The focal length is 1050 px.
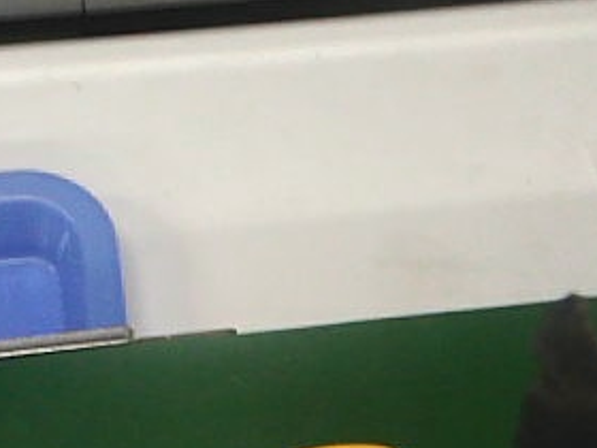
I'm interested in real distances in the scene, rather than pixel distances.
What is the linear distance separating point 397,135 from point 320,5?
73 mm

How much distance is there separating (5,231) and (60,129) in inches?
2.51

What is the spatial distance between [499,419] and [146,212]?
165 millimetres

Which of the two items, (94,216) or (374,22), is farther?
(374,22)

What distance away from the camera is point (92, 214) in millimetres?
379

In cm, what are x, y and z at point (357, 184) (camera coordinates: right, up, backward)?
(2.4, 1.6, -44.0)

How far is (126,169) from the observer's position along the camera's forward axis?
428 millimetres

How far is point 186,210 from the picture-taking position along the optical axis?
0.424 meters

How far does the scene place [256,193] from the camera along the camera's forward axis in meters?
0.432

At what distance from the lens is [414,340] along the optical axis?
0.337 m

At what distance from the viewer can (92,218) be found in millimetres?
378

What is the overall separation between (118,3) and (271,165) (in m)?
0.096

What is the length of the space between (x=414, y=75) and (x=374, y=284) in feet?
0.348

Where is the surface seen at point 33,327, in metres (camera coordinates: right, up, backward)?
(-0.100, -0.039, -0.389)

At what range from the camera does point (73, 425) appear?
305mm

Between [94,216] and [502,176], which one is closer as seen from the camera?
[94,216]

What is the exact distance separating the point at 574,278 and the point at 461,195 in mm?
54

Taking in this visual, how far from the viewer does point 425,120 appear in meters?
0.460

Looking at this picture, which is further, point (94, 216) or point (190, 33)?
point (190, 33)

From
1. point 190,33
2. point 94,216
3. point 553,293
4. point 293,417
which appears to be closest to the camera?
point 293,417

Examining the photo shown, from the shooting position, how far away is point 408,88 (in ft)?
1.535

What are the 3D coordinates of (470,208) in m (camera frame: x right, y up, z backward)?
(0.070, 0.007, -0.442)

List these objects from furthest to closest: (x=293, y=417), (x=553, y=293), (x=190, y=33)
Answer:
(x=190, y=33) > (x=553, y=293) > (x=293, y=417)
